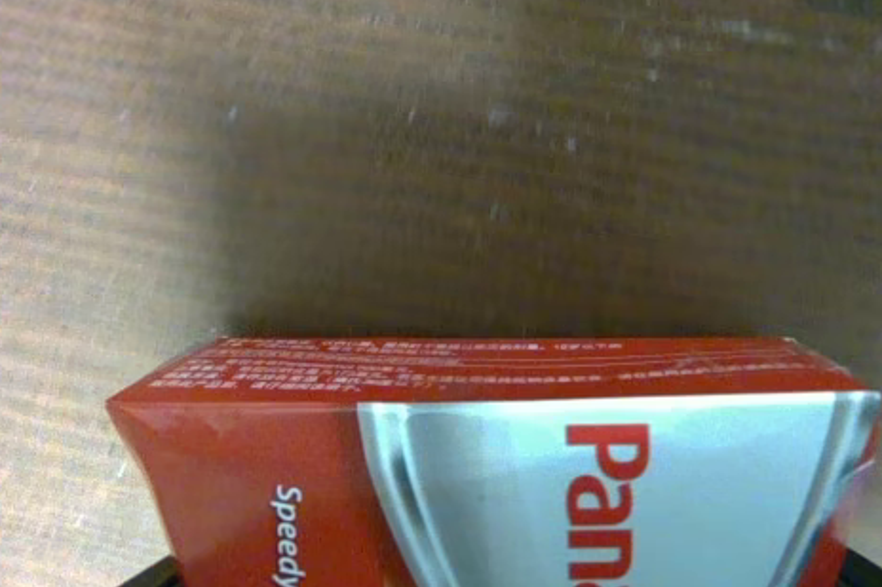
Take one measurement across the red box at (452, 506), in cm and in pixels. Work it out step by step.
Physical size: about 7.6 cm
Opposite edges: (160, 506), (852, 506)
Size in pixels = 852 - 160 = 692 px
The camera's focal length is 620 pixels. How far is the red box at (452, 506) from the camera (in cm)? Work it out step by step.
Depth = focal length * physical size / size in pixels = 620 * 7.6 / 692 = 6.8 cm
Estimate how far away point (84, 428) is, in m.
0.112
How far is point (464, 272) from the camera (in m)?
0.099
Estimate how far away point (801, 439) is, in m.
0.063
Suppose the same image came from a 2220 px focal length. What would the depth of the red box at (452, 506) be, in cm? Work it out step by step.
Depth = focal length * physical size / size in pixels = 2220 * 7.6 / 692 = 24.4 cm
